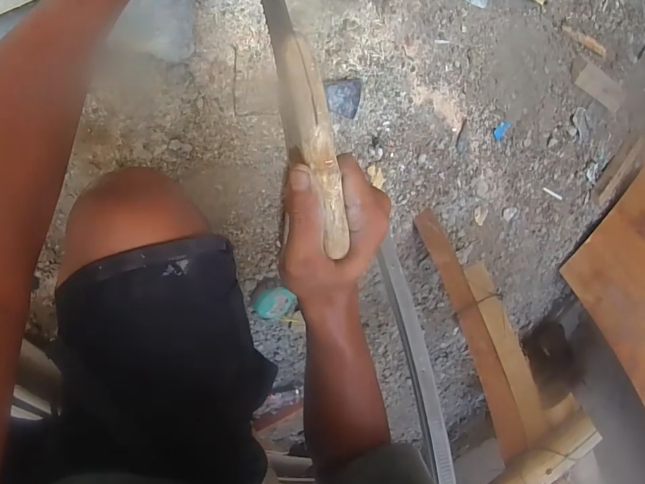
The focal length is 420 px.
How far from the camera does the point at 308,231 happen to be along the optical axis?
25.8 cm

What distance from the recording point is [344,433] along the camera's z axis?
0.364 meters

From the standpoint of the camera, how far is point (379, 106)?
0.579 metres

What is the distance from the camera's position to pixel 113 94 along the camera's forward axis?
428mm

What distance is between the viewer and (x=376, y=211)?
0.881 feet

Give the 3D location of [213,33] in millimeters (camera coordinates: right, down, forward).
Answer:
(-114, -238, 425)

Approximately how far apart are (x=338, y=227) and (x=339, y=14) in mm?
343

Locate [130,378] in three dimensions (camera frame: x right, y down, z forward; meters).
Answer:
(-0.155, 0.119, 0.314)

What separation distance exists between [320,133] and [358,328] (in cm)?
17.8

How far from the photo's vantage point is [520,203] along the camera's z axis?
86.8cm

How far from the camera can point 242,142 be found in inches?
20.59

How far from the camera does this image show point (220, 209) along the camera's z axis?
0.568m

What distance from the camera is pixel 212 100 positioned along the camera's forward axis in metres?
0.477

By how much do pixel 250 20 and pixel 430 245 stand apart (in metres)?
0.460

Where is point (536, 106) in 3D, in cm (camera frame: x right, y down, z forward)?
(44.3, -24.9, 72.9)

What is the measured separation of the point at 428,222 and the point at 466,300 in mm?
159
